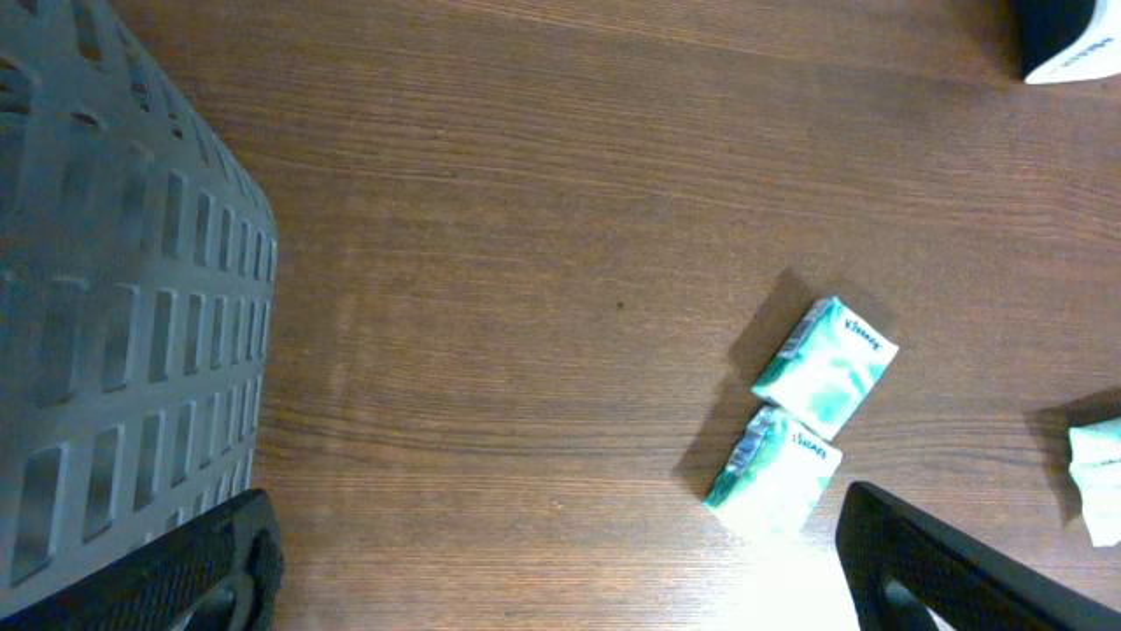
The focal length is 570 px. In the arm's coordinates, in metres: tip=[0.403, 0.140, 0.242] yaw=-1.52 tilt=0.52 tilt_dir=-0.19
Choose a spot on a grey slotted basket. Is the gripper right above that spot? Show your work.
Grey slotted basket: pixel (121, 316)
Spot straight below the gripper: (504, 392)
Offset right in the image ≈ -0.105 m
Offset up in the image ≈ 0.035 m
Image right, in the arm's axes = (cos(yaw), sin(yaw)) = (cos(-1.52), sin(-1.52)) = (0.051, -0.999)
Image up, in the arm's axes = (-sin(yaw), cos(yaw)) = (0.999, 0.051)
Move = offset right * image right + offset up * image up = -0.105 * (0.051, -0.999) + 0.035 * (0.999, 0.051) = (0.030, 0.107) m
New position = tip + move = (0.403, 0.140) + (0.030, 0.107) = (0.433, 0.247) m
Length of the move = sqrt(0.030^2 + 0.107^2) = 0.111 m
Lined up (within 0.02 m)? 0.111 >= 0.02, so no
